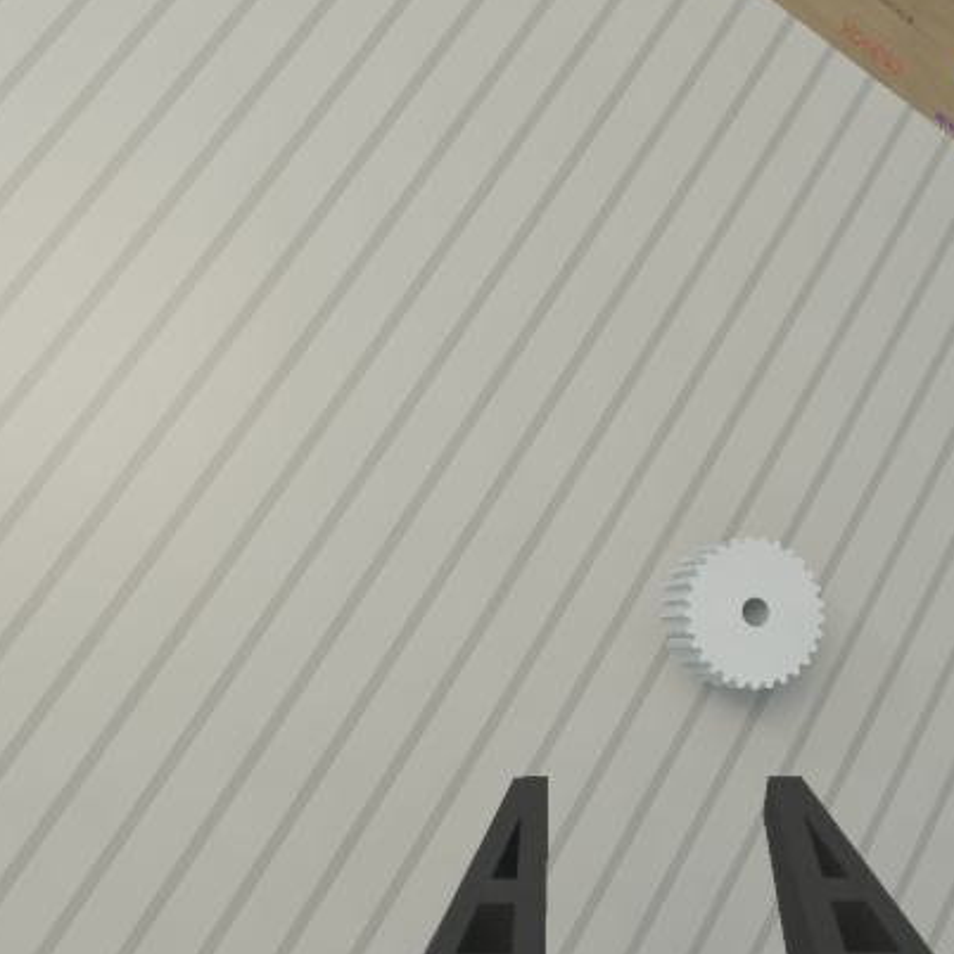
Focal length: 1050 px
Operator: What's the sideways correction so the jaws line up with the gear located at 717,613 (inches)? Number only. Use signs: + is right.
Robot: +1.1
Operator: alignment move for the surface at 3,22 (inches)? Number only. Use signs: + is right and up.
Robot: [-6.3, +2.3]
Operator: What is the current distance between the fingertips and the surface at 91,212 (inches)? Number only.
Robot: 9.3
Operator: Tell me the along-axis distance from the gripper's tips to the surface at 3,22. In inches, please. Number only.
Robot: 8.7
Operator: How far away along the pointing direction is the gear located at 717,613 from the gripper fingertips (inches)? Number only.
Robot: 5.7
